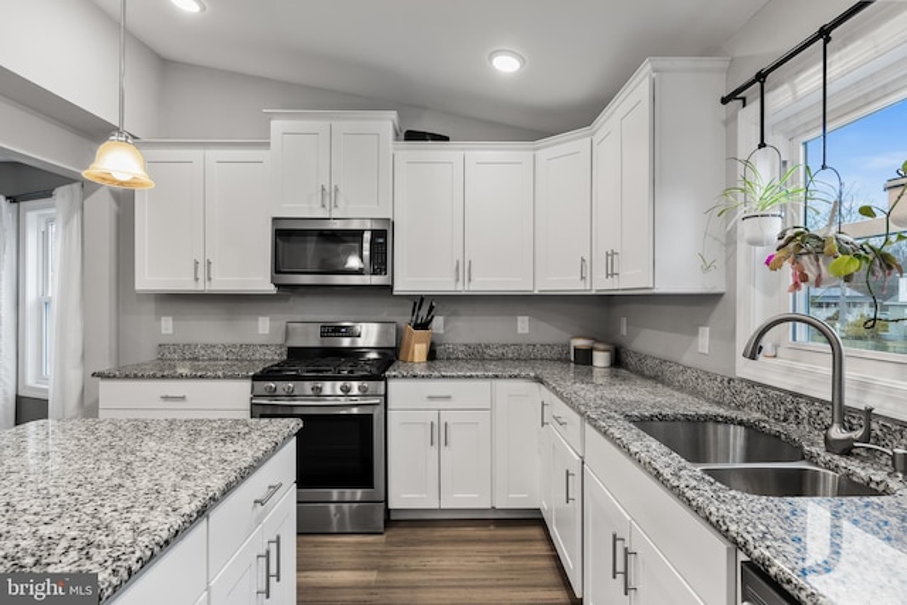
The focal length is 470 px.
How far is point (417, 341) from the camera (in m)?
3.051
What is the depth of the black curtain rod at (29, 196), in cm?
372.1
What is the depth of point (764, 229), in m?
1.521
